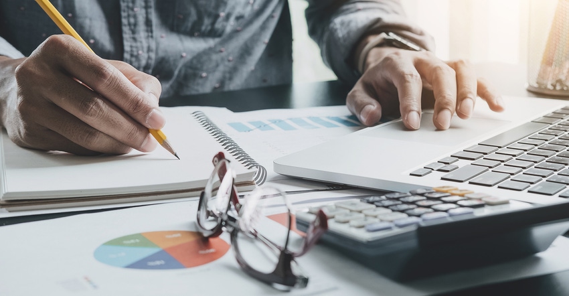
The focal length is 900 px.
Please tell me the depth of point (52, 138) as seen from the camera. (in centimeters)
110.5cm
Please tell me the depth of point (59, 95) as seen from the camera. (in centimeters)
106.7cm
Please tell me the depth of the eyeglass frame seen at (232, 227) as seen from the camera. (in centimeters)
80.5cm
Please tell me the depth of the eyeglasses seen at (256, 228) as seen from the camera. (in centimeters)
85.6cm
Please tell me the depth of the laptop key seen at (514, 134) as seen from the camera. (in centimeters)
113.7cm
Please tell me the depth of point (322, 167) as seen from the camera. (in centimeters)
101.5cm
